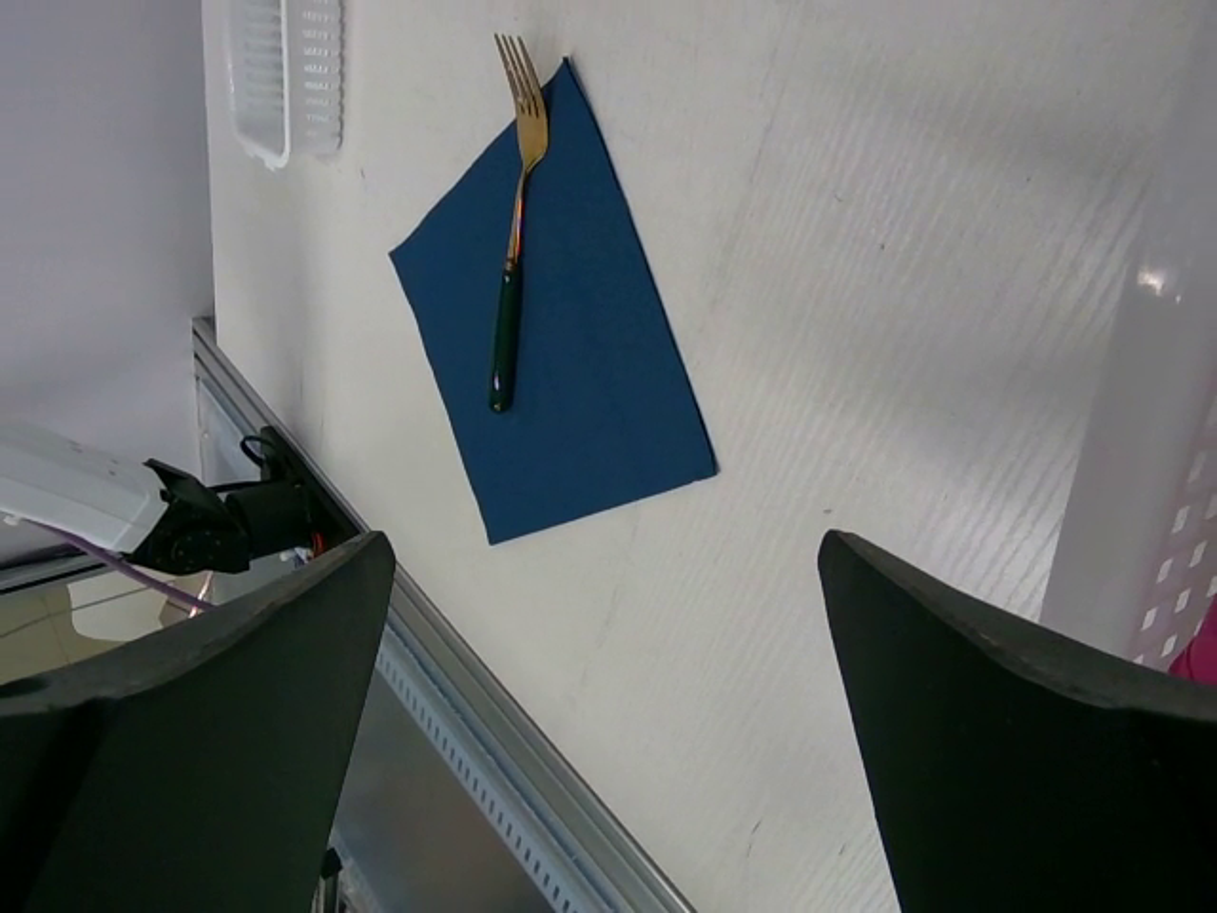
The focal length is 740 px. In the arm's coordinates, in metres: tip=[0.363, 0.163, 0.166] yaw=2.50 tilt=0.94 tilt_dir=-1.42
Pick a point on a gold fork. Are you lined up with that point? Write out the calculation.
Gold fork: pixel (521, 77)
Spot straight below the gripper: (926, 427)
Offset right in the picture ≈ -0.202 m
Offset up in the picture ≈ 0.139 m
Picture right, in the arm's axes = (cos(yaw), sin(yaw)) = (cos(2.50), sin(2.50)) = (-0.801, 0.598)
Picture up, in the arm's axes = (-sin(yaw), cos(yaw)) = (-0.598, -0.801)
Move = offset right · picture right + offset up · picture up = -0.202 · (-0.801, 0.598) + 0.139 · (-0.598, -0.801) = (0.079, -0.232) m
Goal = tip + move = (0.363, 0.163) + (0.079, -0.232) = (0.442, -0.069) m
Length of the move = √(0.079² + (-0.232)²) = 0.245 m
Lined up (within 0.02 m)? 0.245 ≥ 0.02, so no
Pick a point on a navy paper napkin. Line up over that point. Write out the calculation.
Navy paper napkin: pixel (601, 432)
Spot straight below the gripper: (926, 427)
Offset right in the picture ≈ -0.164 m
Offset up in the picture ≈ -0.030 m
Picture right, in the arm's axes = (cos(yaw), sin(yaw)) = (cos(2.50), sin(2.50)) = (-0.801, 0.598)
Picture up, in the arm's axes = (-sin(yaw), cos(yaw)) = (-0.598, -0.801)
Move = offset right · picture right + offset up · picture up = -0.164 · (-0.801, 0.598) + (-0.030) · (-0.598, -0.801) = (0.149, -0.074) m
Goal = tip + move = (0.363, 0.163) + (0.149, -0.074) = (0.512, 0.089) m
Length of the move = √(0.149² + (-0.074)²) = 0.166 m
Lined up to begin with (within 0.02 m)? 0.166 ≥ 0.02, so no
